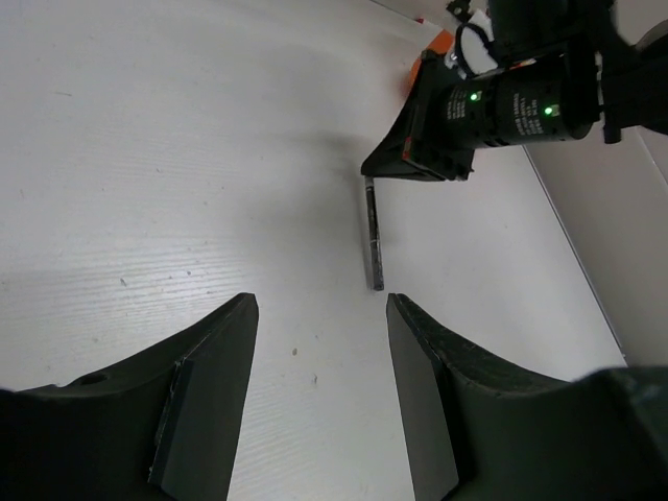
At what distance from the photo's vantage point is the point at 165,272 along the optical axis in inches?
10.98

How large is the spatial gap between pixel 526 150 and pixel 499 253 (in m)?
0.307

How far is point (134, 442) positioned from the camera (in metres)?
0.061

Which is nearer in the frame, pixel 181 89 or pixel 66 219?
pixel 66 219

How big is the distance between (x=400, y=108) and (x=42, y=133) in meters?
0.407

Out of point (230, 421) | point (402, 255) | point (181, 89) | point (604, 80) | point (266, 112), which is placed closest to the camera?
point (230, 421)

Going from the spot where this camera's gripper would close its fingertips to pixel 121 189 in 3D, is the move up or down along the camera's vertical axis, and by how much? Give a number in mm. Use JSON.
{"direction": "up", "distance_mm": 63}

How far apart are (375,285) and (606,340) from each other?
45.4cm

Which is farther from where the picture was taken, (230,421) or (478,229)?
(478,229)

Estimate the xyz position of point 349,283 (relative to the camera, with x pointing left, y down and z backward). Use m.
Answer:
(-0.011, 0.024, -0.368)

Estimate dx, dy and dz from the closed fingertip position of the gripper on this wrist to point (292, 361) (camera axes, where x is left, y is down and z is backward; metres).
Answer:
(0.027, 0.063, -0.156)

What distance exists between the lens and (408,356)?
0.349 ft

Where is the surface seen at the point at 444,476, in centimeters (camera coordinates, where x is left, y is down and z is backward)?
(-2.0, 4.1, -7.5)

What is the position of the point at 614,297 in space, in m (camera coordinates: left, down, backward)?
(-0.477, 0.071, -0.695)

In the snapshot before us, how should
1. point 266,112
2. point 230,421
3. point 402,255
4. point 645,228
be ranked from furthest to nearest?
point 645,228
point 402,255
point 266,112
point 230,421

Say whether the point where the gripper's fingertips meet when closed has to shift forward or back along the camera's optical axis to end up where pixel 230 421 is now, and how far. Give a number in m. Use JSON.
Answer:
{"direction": "back", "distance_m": 0.037}

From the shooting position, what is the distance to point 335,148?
432mm

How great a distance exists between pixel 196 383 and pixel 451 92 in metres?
0.303

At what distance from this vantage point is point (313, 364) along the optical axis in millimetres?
314

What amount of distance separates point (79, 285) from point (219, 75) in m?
0.235

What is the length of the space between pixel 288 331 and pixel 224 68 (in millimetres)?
259

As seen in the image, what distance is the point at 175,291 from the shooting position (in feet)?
0.911

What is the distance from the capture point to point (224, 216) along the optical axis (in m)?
0.323

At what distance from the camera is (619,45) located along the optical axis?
23.3 cm

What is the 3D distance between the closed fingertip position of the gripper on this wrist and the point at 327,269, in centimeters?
21.1

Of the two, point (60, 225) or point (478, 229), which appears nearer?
point (60, 225)

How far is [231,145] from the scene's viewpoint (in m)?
0.355
